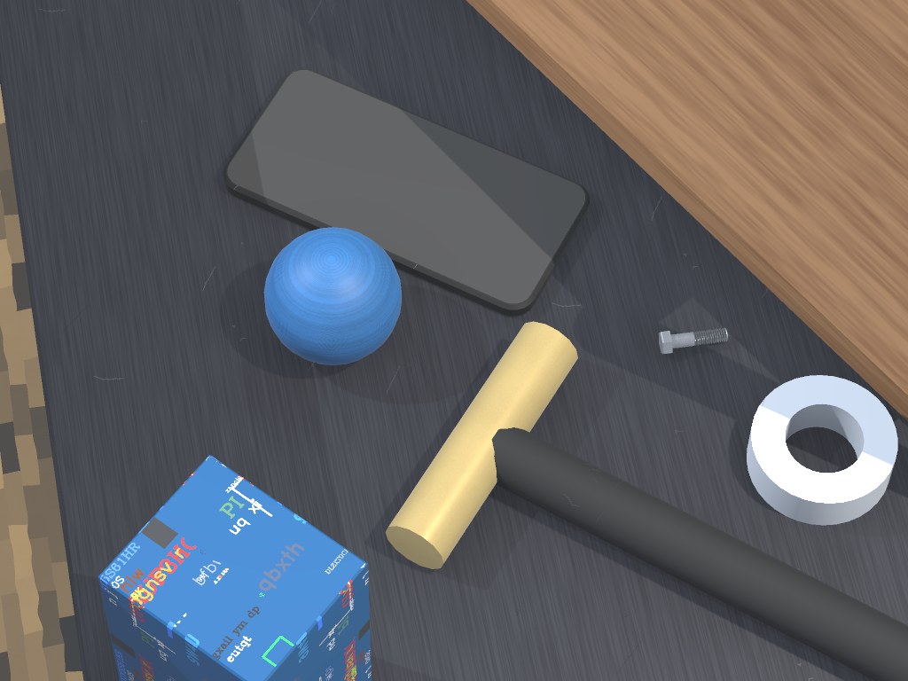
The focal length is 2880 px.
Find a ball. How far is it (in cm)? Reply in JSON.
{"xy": [332, 296], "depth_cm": 115.9}
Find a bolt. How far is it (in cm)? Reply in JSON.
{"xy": [690, 339], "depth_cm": 120.3}
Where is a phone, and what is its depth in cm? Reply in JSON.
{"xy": [409, 190], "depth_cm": 123.9}
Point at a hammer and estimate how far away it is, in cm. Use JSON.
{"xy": [622, 515], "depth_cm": 114.1}
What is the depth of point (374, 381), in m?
1.199
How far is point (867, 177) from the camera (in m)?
1.235
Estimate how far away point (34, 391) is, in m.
2.021
